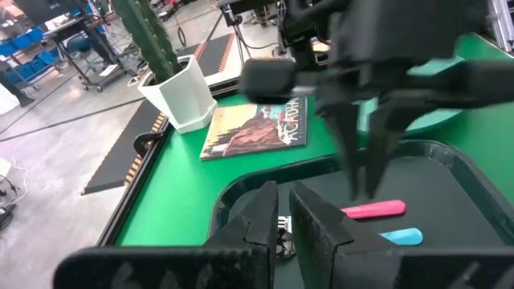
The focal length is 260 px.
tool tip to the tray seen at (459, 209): 291 millimetres
